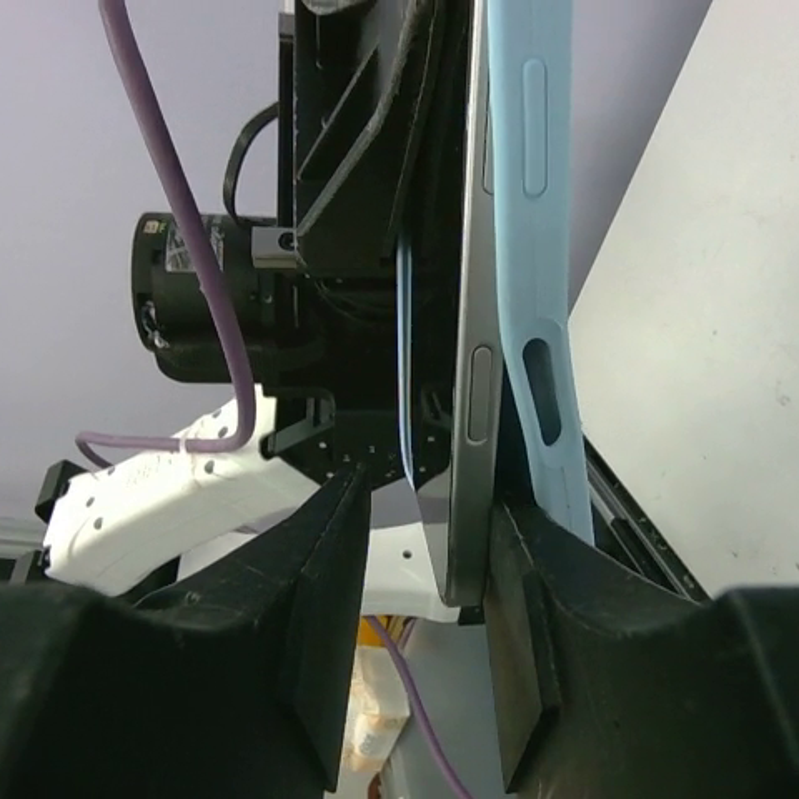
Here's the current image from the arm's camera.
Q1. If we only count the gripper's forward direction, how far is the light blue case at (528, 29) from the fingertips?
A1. 13 mm

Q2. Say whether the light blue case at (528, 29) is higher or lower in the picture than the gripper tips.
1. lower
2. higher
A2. 2. higher

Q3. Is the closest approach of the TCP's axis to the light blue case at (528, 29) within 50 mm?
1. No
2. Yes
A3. 1. No

